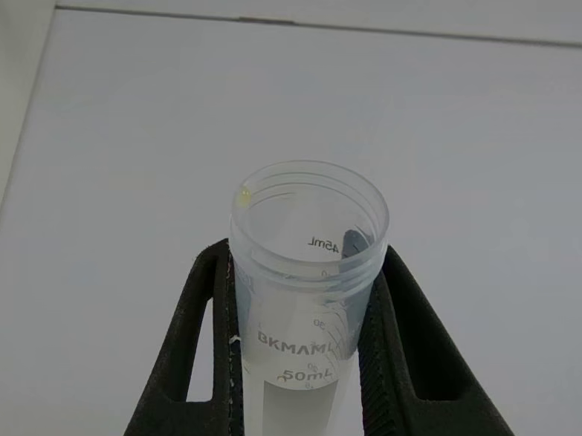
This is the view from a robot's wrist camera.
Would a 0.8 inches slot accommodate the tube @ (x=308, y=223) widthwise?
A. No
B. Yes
A
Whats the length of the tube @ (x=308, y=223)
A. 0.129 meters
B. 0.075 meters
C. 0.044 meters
B
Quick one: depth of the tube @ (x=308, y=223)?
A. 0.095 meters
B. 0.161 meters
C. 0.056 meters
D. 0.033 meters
B
